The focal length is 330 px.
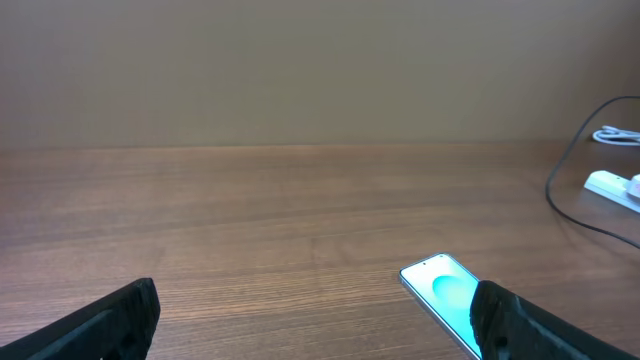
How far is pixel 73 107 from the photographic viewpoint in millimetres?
525

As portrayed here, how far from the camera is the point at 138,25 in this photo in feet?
1.596

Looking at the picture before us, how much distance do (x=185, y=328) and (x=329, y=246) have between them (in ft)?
0.553

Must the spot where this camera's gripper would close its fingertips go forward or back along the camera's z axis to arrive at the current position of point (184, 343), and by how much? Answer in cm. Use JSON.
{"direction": "forward", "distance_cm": 16.5}

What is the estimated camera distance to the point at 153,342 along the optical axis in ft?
0.852

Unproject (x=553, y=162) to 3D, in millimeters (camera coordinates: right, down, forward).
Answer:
(459, -37, 633)

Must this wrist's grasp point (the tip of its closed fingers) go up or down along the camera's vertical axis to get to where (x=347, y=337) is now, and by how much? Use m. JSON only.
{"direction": "down", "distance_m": 0.099}

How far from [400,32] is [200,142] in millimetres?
408

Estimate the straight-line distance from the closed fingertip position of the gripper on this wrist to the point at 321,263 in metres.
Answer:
0.262

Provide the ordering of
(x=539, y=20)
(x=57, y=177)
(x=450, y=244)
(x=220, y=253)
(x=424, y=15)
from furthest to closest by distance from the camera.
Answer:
(x=539, y=20) > (x=424, y=15) > (x=57, y=177) > (x=450, y=244) > (x=220, y=253)

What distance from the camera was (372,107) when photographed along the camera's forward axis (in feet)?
2.054

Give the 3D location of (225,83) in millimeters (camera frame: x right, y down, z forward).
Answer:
(-162, -167, 553)

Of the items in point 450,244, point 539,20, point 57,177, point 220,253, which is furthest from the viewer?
point 539,20

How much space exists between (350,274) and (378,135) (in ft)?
1.254

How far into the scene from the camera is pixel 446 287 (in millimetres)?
319

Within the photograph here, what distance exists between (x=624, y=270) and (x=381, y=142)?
1.359ft

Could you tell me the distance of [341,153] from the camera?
23.89 inches

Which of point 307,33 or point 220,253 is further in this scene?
point 307,33

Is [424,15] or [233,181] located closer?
[233,181]

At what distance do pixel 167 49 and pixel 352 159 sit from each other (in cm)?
35.2

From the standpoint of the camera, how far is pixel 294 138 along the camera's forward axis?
62.8 cm

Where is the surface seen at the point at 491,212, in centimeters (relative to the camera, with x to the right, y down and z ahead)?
(24.4, 4.4, 46.1)

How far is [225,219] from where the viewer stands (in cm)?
40.9

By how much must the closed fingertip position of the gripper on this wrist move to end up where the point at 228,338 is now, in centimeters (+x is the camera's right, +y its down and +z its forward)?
(-7.5, 9.6, 17.2)

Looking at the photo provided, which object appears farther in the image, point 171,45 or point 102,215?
point 171,45

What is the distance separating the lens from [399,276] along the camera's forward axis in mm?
336

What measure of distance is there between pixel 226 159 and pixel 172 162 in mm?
86
